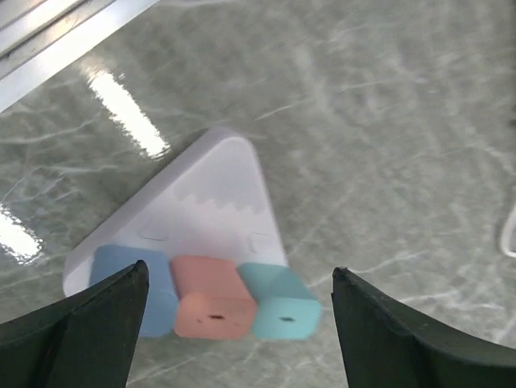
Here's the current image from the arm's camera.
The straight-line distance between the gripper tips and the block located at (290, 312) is 7 centimetres.
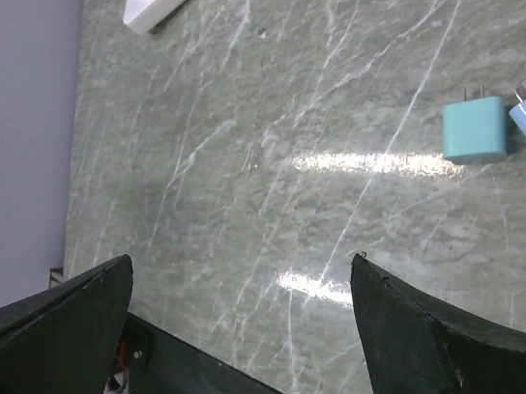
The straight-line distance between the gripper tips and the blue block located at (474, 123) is 24 centimetres.
